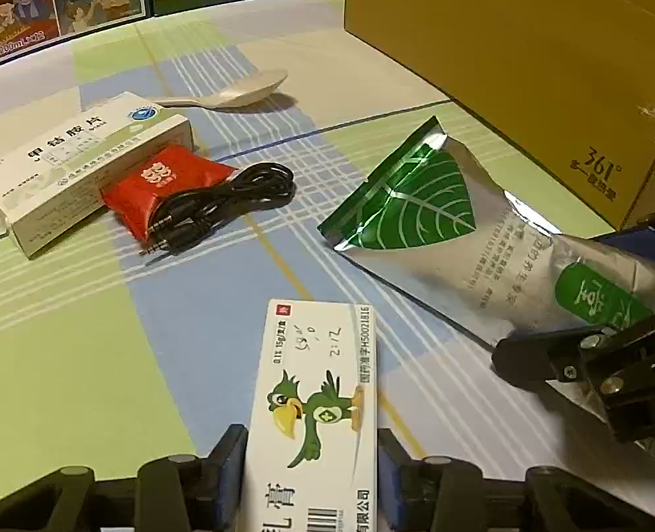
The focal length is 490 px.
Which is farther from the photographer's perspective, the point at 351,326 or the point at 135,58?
the point at 135,58

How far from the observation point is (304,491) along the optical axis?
124 mm

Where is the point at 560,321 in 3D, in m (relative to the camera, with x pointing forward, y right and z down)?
(0.170, 0.087, 0.019)

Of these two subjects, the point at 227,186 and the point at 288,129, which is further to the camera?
the point at 288,129

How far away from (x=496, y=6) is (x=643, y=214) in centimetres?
16.0

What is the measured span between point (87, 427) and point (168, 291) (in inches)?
2.81

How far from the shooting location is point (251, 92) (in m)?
0.313

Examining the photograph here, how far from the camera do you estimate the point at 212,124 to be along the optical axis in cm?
31.3

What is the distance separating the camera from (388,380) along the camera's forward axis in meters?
0.186

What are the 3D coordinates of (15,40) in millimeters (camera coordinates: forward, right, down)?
(402, -317, -245)

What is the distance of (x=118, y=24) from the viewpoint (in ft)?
1.515

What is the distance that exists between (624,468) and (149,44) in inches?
18.99

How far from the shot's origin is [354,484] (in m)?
0.127

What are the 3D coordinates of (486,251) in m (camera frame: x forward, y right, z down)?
(0.186, 0.061, -0.007)

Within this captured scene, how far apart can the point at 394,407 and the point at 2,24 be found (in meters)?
0.509

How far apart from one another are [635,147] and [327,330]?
0.659 ft

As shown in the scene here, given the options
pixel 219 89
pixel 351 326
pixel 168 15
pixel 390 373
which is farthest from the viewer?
pixel 168 15

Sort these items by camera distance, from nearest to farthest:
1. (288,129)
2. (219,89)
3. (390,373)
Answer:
(390,373), (288,129), (219,89)

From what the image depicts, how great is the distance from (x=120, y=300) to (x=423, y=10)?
30.1cm

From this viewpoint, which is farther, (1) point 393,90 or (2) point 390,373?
(1) point 393,90

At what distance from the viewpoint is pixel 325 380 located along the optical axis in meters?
0.150

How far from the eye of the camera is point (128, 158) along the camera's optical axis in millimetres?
247

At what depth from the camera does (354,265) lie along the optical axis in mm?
229
